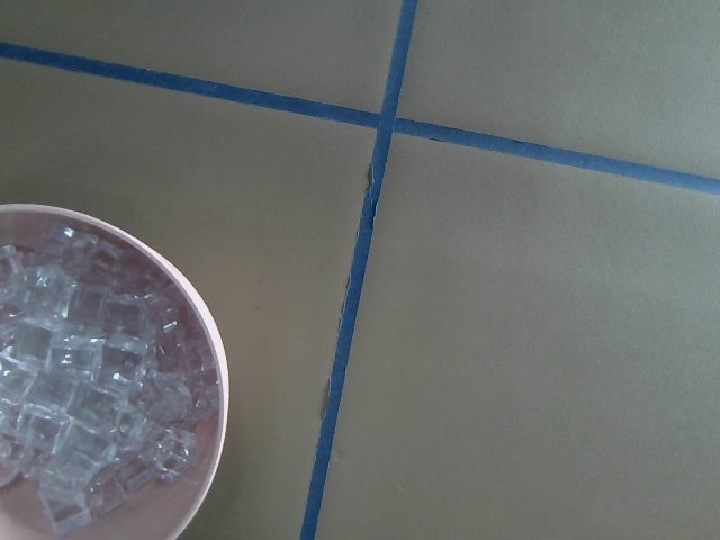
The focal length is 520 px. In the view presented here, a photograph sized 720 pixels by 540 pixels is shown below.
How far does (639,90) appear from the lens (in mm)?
353

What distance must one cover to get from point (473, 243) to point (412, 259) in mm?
43

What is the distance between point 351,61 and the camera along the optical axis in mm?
351

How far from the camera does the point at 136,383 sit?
11.85 inches

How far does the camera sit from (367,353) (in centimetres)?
35.8

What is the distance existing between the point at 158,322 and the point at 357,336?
0.422 ft

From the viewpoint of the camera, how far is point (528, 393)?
360mm

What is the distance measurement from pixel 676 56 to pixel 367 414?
0.323m

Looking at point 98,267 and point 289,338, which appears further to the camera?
point 289,338

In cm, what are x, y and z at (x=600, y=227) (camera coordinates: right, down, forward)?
(16.4, -2.8, 35.6)

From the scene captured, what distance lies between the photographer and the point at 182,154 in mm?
352

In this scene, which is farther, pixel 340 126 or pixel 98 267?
pixel 340 126

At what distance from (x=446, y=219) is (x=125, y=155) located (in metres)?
0.222

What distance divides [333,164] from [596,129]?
0.181 meters

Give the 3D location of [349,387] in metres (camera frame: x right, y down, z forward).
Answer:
(-0.008, 0.082, 0.359)

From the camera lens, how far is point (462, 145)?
353 mm

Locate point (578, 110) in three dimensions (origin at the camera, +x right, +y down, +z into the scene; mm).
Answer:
(148, -107, 353)

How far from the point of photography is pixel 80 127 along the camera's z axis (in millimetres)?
351

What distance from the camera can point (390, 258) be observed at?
0.356m
